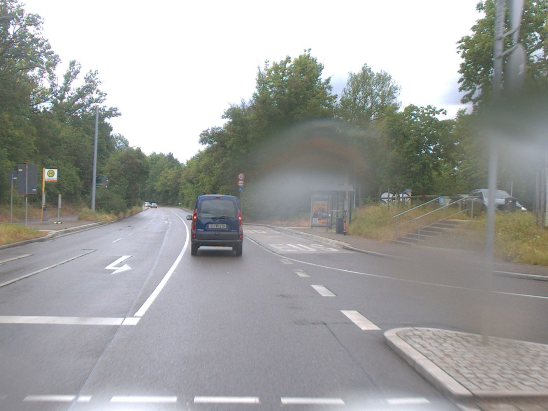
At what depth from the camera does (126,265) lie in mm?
14862

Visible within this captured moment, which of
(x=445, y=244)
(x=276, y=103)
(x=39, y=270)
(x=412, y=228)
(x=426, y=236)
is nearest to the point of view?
(x=39, y=270)

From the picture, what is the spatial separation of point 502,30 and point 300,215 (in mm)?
44555

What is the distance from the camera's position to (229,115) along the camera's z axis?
192ft

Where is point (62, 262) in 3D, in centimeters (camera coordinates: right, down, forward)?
(-557, 143, 1586)

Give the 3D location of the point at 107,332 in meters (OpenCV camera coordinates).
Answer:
(-1.99, 1.45, 7.22)

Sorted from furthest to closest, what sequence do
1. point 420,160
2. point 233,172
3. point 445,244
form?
point 233,172
point 420,160
point 445,244

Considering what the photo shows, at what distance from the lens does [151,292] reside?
10.7m

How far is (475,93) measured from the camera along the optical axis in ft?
98.5

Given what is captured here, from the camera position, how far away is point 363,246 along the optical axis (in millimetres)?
22537

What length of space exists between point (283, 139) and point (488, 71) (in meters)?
29.6

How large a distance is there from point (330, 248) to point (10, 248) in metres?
11.3

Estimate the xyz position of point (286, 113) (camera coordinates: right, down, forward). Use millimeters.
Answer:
(1220, -8453, 58960)

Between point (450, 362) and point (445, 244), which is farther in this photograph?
point (445, 244)

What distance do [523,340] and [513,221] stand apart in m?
15.0

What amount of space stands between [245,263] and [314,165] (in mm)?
37395

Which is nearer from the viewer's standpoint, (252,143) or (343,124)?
(343,124)

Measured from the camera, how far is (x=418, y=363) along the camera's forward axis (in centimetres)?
597

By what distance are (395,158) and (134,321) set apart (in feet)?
73.7

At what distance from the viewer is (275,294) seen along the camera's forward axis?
1070 centimetres

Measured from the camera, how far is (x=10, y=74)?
152ft

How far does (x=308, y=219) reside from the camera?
45.8 meters
